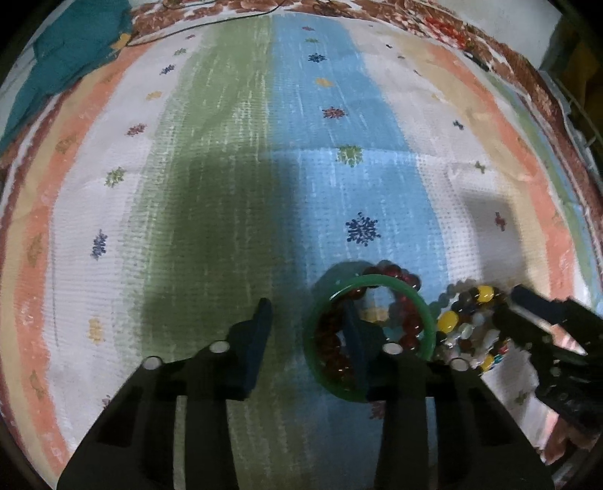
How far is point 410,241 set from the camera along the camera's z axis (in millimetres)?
146

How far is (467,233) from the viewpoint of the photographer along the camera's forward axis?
0.496 ft

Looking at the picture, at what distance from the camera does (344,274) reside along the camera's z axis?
0.137 metres

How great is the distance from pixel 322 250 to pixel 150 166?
0.479ft

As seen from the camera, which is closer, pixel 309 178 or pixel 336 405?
pixel 336 405

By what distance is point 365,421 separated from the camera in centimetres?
11.0

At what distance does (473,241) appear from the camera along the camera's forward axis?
5.91 inches

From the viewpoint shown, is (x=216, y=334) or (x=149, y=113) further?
(x=149, y=113)

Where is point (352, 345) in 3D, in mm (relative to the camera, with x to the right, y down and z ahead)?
(20, 42, 93)

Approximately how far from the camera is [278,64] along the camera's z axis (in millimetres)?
199

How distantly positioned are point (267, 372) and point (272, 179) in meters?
0.120

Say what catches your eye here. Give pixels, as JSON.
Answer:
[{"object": "dark red bead bracelet", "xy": [409, 324]}, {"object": "green bangle", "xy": [377, 281]}]

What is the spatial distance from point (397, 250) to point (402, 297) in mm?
31

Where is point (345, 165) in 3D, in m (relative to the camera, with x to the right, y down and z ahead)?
(0.029, -0.061, 0.160)

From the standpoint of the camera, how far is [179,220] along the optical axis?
134 millimetres

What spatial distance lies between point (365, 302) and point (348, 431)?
3.28 inches

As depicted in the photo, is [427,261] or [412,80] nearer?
[427,261]

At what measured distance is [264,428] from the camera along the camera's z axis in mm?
101
